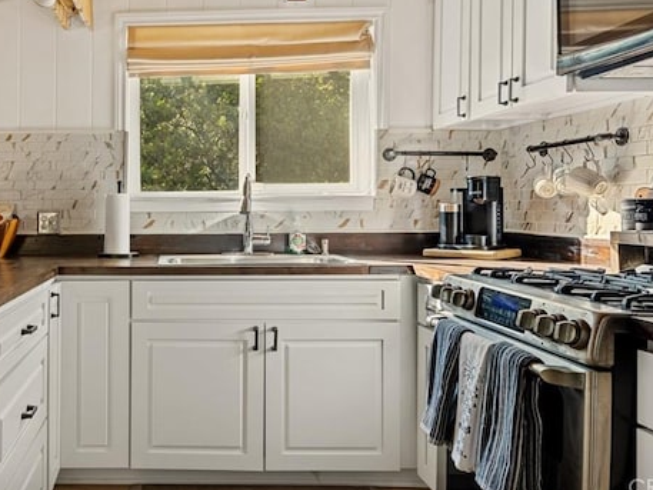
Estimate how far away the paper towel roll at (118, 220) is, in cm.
314.8
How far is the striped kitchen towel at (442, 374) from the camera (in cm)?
209.6
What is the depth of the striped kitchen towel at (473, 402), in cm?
187.9
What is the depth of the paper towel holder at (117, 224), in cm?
314.8
